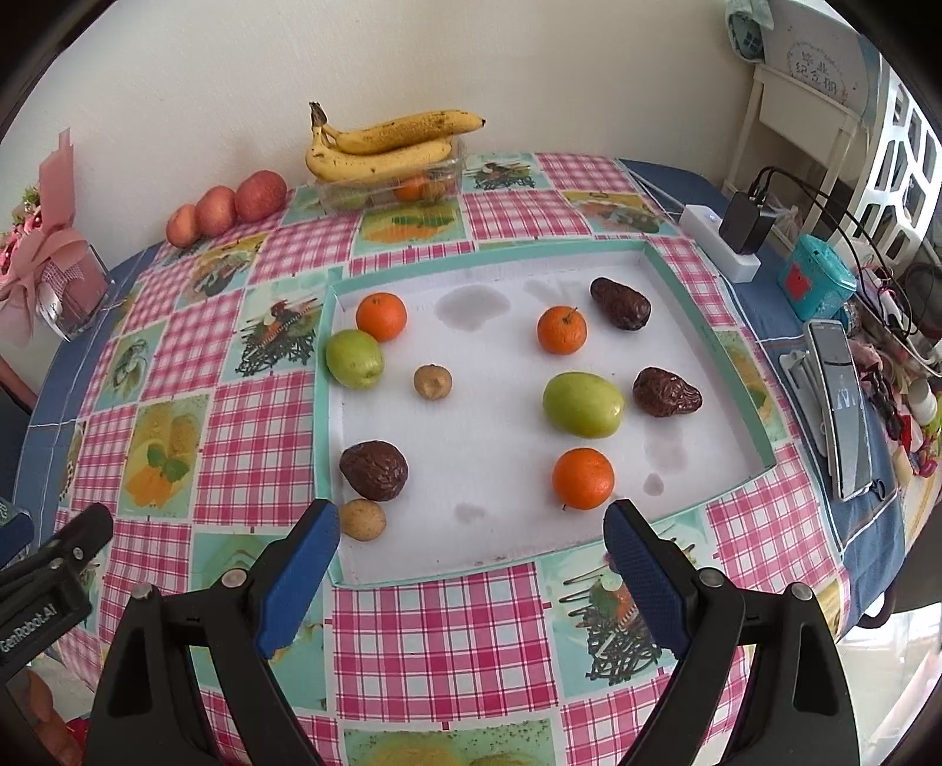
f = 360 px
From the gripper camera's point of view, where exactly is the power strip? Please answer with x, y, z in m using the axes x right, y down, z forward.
(0.270, -0.216, 0.323)

